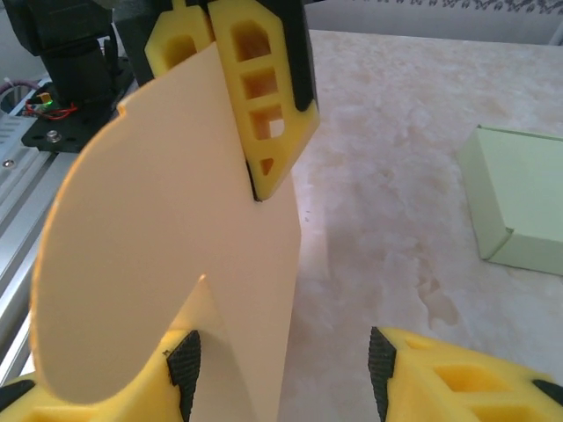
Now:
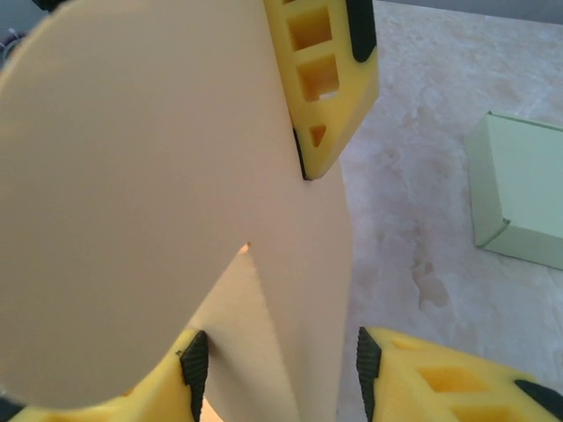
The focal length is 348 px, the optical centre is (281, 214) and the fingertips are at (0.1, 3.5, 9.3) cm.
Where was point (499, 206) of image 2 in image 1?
[500, 216]
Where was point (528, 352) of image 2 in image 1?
[548, 364]
